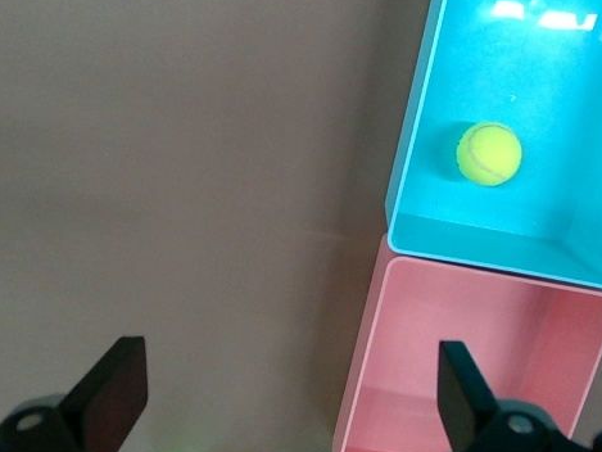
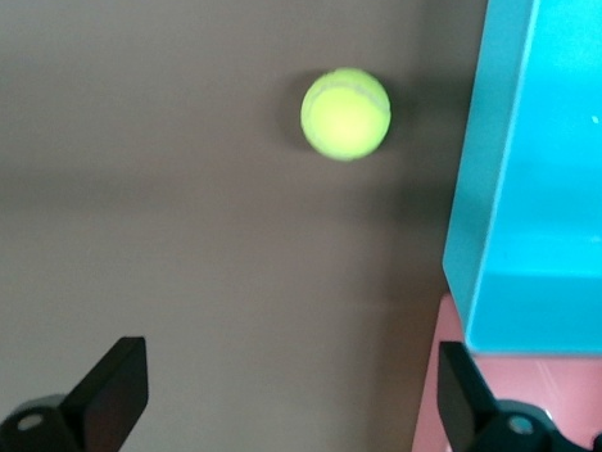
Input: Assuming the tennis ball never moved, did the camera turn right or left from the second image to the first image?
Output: Left.
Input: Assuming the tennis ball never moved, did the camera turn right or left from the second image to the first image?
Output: Left.
